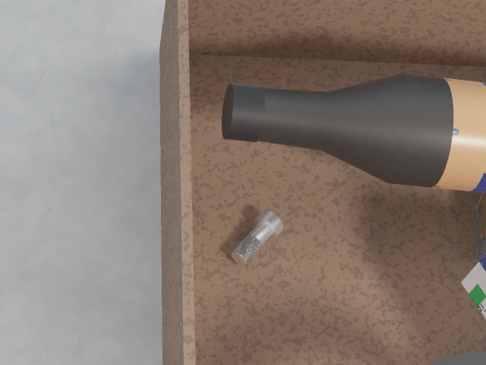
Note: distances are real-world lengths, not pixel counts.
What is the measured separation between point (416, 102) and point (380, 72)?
0.437 ft

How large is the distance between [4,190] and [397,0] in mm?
251

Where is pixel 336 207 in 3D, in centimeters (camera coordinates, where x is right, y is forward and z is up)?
(5.4, 94.8, -1.5)

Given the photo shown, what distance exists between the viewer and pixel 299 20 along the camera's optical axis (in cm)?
97.0

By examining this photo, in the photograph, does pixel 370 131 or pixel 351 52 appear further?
pixel 351 52

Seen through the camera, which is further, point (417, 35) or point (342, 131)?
point (417, 35)

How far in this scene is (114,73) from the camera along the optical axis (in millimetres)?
984

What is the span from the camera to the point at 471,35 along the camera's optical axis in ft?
3.242

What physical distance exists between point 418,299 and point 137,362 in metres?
0.161

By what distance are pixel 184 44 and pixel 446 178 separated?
0.522 ft

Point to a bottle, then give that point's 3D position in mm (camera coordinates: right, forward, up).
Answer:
(375, 127), at (70, 872, 29)

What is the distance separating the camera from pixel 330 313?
0.911 meters

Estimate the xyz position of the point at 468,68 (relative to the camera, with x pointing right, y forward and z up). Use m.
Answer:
(0.138, 1.014, 0.070)

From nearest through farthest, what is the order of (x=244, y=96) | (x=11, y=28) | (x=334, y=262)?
(x=244, y=96)
(x=334, y=262)
(x=11, y=28)

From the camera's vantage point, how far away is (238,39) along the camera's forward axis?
3.229ft

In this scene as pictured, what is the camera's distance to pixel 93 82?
38.53 inches

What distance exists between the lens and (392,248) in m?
0.938

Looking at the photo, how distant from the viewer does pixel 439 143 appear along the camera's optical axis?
873 mm
